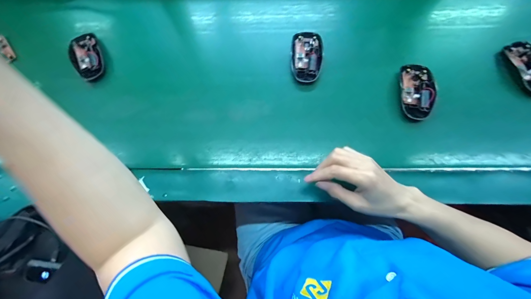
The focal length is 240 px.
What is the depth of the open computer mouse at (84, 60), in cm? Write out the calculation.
Edge pixels: (78, 36), (94, 81)
Real size: about 9.3 cm
Apparent size = sqrt((94 - 78)^2 + (81 - 36)^2) = 48 px
Distance from the camera = focal length * real size / apparent size = 240 * 9.3 / 48 = 46.5 cm
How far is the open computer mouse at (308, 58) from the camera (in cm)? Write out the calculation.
Edge pixels: (307, 32), (307, 84)
Real size: about 9.9 cm
Apparent size = 84 - 32 = 52 px
Distance from the camera = focal length * real size / apparent size = 240 * 9.9 / 52 = 45.7 cm
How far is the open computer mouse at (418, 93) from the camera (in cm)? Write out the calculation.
Edge pixels: (417, 64), (420, 121)
Real size: about 9.9 cm
Apparent size = sqrt((420 - 417)^2 + (121 - 64)^2) = 57 px
Distance from the camera = focal length * real size / apparent size = 240 * 9.9 / 57 = 41.7 cm
